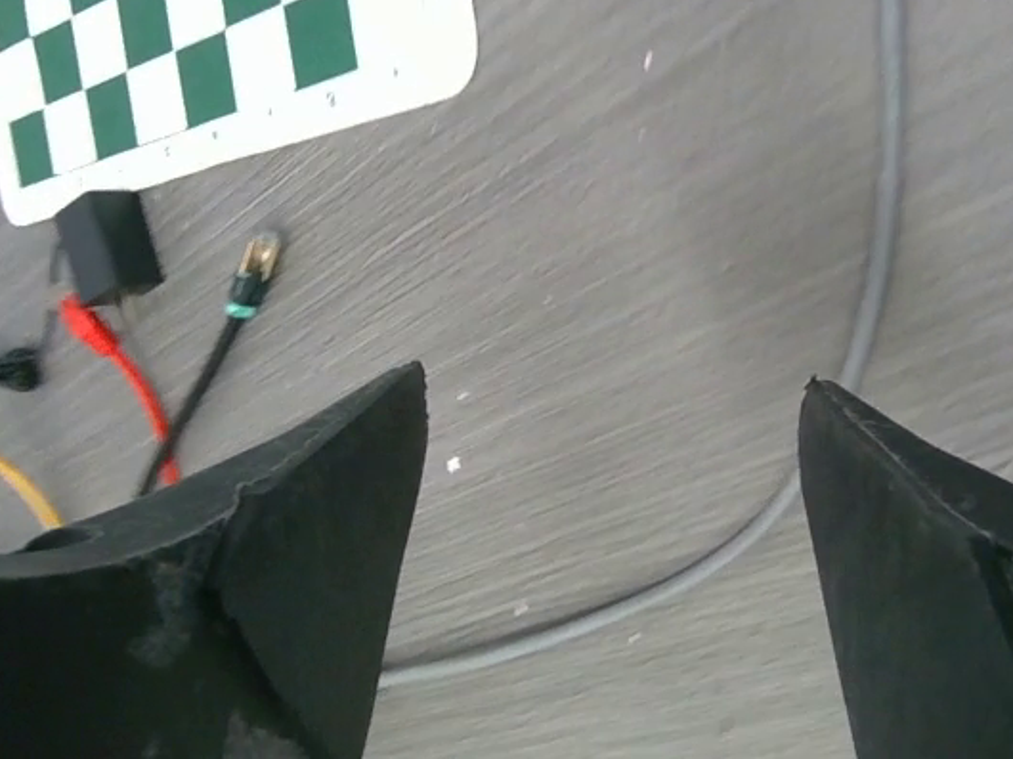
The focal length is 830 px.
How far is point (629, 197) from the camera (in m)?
0.28
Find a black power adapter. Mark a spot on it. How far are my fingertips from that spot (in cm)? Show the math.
Where the fingertips would meet: at (602, 396), depth ≈ 14.9 cm
Black power adapter: at (106, 241), depth ≈ 38.5 cm
Forward = object depth − fingertip depth = 38.5 − 14.9 = 23.6 cm
Right of the fingertips ≈ -23.9 cm
Down from the fingertips ≈ -4.5 cm
Total distance = √(forward² + right² + down²) = √(23.6² + (-23.9)² + (-4.5)²) = 33.9 cm
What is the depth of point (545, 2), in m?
0.29
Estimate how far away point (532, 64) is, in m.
0.30
